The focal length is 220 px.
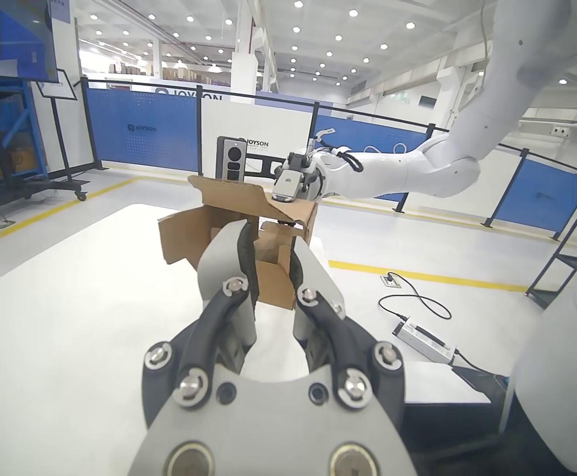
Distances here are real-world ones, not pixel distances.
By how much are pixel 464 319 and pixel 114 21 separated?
6.563m

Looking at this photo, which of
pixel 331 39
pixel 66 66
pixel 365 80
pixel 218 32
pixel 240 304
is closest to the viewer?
pixel 240 304

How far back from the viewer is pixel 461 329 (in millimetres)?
1221

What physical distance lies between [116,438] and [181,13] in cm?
603.1

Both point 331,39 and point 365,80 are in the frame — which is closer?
point 331,39

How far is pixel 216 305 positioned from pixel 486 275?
101.26 inches

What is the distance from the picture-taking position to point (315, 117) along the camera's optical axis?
101.30 inches

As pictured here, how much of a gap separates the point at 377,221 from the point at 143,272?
2.733 metres

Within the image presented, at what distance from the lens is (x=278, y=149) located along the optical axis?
2781mm

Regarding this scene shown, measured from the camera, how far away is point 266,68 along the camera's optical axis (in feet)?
16.215

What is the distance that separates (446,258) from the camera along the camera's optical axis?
200.8cm

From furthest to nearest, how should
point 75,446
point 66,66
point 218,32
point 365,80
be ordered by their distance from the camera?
1. point 365,80
2. point 218,32
3. point 66,66
4. point 75,446

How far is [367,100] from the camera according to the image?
5.504 m

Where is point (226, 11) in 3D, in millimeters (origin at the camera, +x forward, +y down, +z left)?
(3715, -4281, 904)

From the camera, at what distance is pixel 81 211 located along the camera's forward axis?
1814mm

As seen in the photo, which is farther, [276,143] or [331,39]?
[331,39]

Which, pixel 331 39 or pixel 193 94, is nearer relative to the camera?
pixel 193 94

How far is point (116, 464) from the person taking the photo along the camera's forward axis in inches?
6.80

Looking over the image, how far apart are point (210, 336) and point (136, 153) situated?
367.8 centimetres

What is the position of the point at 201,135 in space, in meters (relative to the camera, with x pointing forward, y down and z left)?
(2.766, -1.391, 0.967)

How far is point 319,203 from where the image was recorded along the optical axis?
9.787 feet

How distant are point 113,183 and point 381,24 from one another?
18.150 ft

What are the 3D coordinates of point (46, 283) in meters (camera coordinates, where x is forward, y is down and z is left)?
(0.331, 0.069, 0.379)
